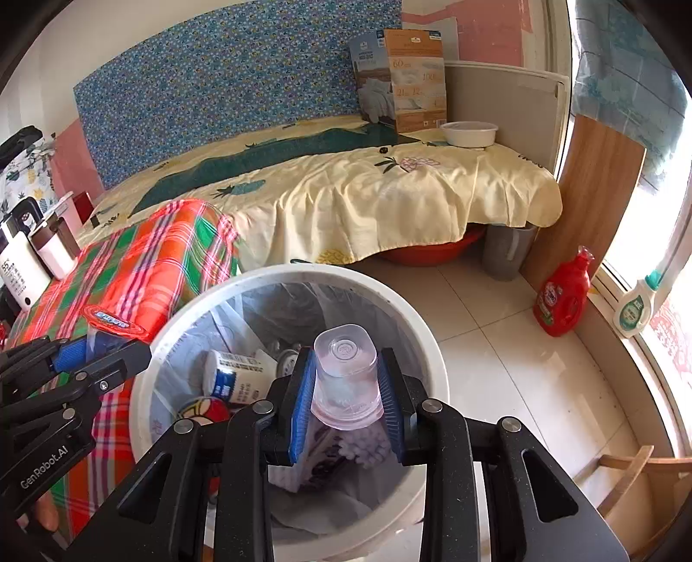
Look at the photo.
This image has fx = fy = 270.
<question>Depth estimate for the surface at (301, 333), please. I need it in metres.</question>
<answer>0.278</answer>
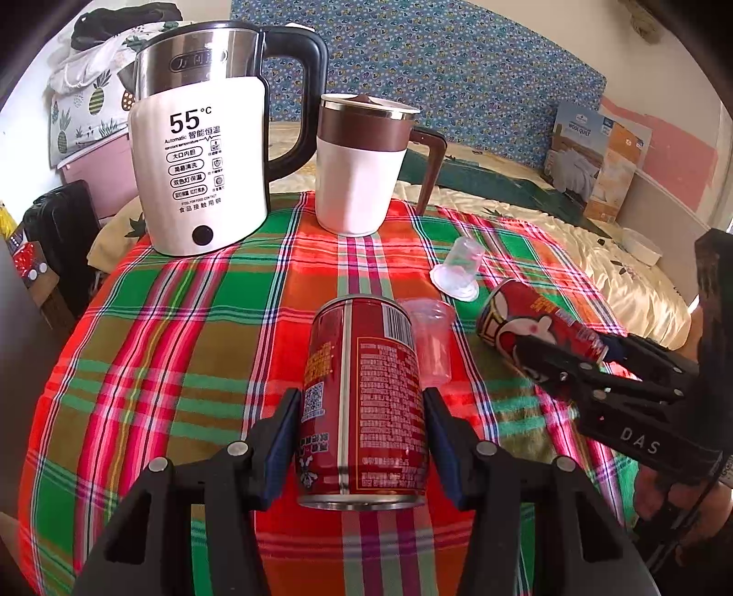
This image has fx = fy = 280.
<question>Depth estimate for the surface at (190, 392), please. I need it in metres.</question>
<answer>0.138</answer>
